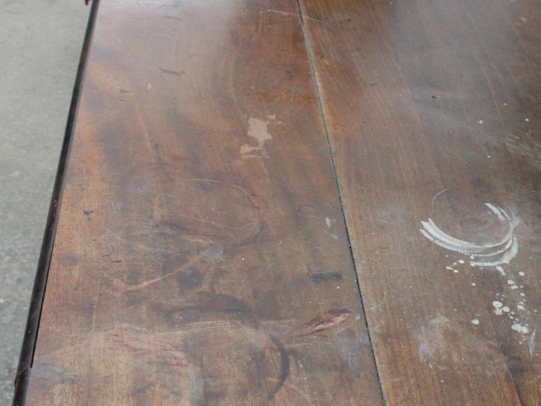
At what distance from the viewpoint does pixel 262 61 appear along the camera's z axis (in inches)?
50.8

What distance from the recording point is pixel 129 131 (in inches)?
43.9

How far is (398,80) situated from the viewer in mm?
1290

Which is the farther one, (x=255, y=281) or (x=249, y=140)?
(x=249, y=140)

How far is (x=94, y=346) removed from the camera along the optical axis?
2.78 feet

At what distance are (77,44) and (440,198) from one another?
207cm

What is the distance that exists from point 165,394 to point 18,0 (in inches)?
101

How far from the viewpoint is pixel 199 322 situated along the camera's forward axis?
2.88ft

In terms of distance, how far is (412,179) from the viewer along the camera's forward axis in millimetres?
1100

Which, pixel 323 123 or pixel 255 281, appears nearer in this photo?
pixel 255 281

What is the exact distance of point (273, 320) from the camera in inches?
34.8

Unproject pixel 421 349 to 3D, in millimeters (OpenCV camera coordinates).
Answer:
(142, 138, 879)

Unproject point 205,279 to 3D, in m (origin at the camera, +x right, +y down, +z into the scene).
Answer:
(-0.06, 0.07, 0.92)

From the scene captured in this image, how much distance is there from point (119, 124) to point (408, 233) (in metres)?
0.37

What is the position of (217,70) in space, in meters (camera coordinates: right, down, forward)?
(-0.07, -0.18, 1.26)

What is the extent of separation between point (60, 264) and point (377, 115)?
47 centimetres

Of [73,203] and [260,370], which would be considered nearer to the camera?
[260,370]

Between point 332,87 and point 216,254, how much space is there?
1.29 feet

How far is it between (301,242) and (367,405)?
0.70 feet

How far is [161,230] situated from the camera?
0.98 m

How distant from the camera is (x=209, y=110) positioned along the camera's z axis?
1.18m

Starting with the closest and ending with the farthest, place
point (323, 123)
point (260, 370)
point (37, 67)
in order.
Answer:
point (260, 370) < point (323, 123) < point (37, 67)

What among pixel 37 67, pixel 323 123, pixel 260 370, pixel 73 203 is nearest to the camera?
pixel 260 370
